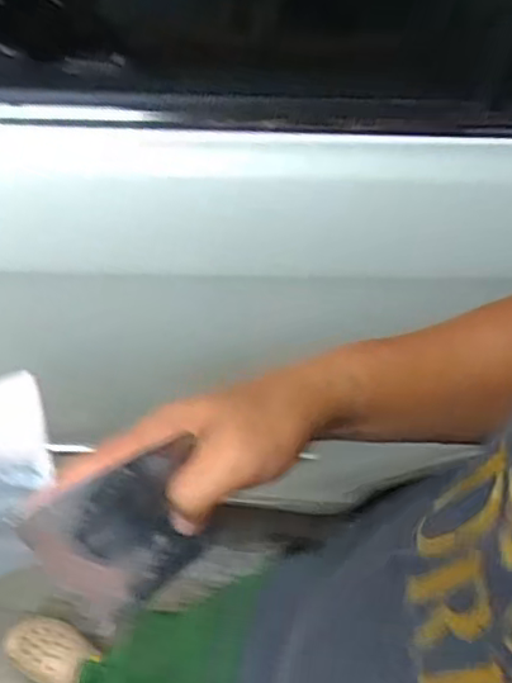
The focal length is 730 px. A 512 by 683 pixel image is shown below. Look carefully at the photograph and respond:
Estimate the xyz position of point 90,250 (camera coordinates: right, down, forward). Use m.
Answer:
(-0.159, -0.085, 0.699)

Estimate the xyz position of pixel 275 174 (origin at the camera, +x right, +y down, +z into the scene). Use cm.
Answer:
(1.4, -14.5, 68.2)

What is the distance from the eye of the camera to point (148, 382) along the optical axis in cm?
86.0

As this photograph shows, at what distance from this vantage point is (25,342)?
801 millimetres

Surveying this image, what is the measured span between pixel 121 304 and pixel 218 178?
164 mm

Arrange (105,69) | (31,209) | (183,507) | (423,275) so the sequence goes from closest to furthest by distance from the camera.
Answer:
(183,507)
(31,209)
(423,275)
(105,69)

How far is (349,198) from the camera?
0.697 meters

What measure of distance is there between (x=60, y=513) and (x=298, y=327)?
1.566 ft

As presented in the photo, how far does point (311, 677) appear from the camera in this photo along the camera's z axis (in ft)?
1.378

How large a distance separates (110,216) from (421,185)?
0.279 meters

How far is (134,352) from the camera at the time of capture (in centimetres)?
81.9

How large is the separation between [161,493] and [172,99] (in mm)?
405

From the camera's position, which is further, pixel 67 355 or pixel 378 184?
pixel 67 355

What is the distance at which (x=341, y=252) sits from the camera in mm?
725

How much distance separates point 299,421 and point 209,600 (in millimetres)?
438

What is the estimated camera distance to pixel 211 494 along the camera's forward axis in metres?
0.361

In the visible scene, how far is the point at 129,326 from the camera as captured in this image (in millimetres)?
779

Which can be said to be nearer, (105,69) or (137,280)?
(137,280)

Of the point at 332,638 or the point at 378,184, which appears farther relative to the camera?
the point at 378,184

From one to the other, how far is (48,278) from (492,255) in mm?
427

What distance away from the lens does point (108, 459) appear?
35.2 cm

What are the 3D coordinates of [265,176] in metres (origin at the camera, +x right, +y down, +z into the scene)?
(0.005, -0.143, 0.682)

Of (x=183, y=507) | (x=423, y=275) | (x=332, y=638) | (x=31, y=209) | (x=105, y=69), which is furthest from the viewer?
(x=105, y=69)
